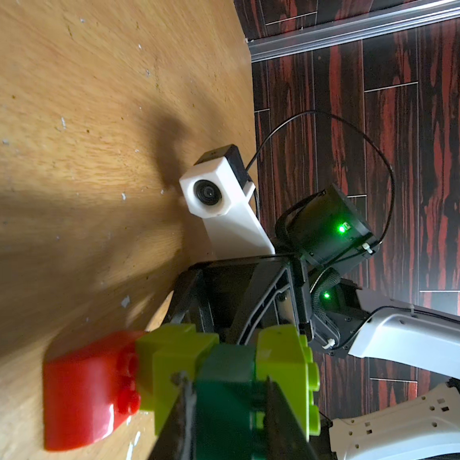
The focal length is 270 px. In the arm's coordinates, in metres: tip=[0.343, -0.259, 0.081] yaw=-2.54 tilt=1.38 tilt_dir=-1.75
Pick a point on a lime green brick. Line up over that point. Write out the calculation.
Lime green brick: at (292, 366)
Spot straight below the gripper: (86, 386)
Error right in the picture ~ 0.010 m
Error up in the picture ~ 0.009 m
Picture right, in the arm's axes = (cos(yaw), sin(yaw)) = (cos(-2.54), sin(-2.54)) = (-0.824, -0.566)
Picture up, in the arm's axes = (-sin(yaw), cos(yaw)) = (0.566, -0.824)
Move = error right * picture right + error up * picture up = 0.010 * (-0.824, -0.566) + 0.009 * (0.566, -0.824) = (-0.003, -0.013) m
Goal = tip + move = (0.343, -0.259) + (-0.003, -0.013) = (0.340, -0.272) m
Distance to move = sqrt((-0.003)**2 + (-0.013)**2) = 0.013 m
Lined up to begin with (within 0.02 m)? 0.013 < 0.02, so yes
